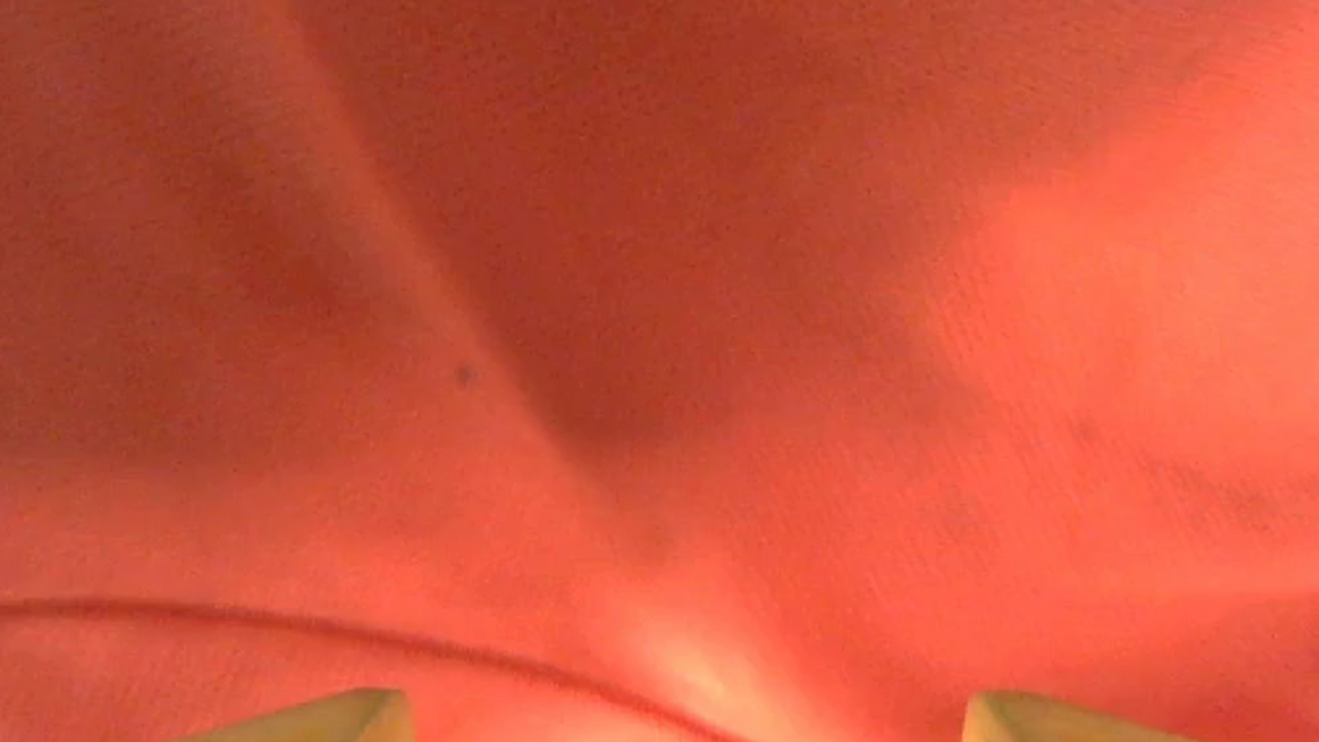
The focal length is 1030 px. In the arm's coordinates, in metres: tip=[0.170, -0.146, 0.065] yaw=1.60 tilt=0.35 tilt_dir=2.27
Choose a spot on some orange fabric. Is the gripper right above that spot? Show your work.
Orange fabric: pixel (693, 253)
Where the gripper would land: (592, 481)
Offset right in the image ≈ 0.014 m
Offset up in the image ≈ 0.031 m
Image right, in the arm's axes = (cos(yaw), sin(yaw)) = (cos(1.60), sin(1.60)) = (-0.029, 1.000)
Image up, in the arm's axes = (-sin(yaw), cos(yaw)) = (-1.000, -0.029)
Move = offset right × image right + offset up × image up = 0.014 × (-0.029, 1.000) + 0.031 × (-1.000, -0.029) = (-0.031, 0.013) m
Goal = tip + move = (0.170, -0.146) + (-0.031, 0.013) = (0.139, -0.133) m
Length of the move = √((-0.031)² + 0.013²) = 0.034 m
Lined up (within 0.02 m)? 0.034 ≥ 0.02, so no
